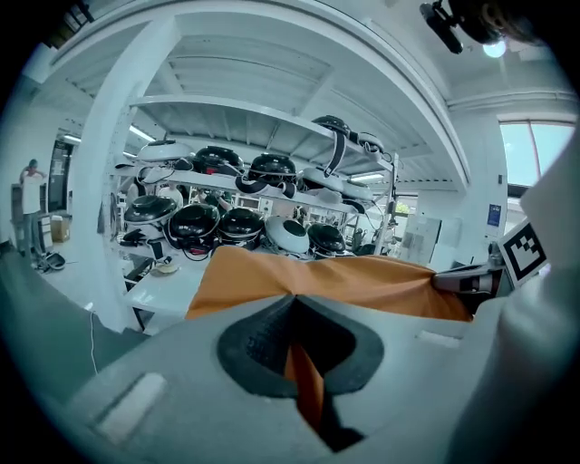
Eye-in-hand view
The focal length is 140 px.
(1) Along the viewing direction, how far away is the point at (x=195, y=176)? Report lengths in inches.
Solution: Measured from the camera, the point at (x=195, y=176) is 21.5 inches away.
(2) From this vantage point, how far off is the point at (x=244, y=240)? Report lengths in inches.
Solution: Along the camera's viewing axis, the point at (x=244, y=240) is 32.2 inches out.
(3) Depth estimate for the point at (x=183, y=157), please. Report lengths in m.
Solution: From the viewpoint of this photo, the point at (x=183, y=157) is 0.625 metres away.
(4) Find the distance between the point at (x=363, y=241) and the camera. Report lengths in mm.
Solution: The point at (x=363, y=241) sits 3950 millimetres from the camera.
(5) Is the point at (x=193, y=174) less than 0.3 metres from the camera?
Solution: no
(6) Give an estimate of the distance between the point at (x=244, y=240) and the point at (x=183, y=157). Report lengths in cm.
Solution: The segment joining the point at (x=244, y=240) and the point at (x=183, y=157) has a length of 63.0 centimetres.
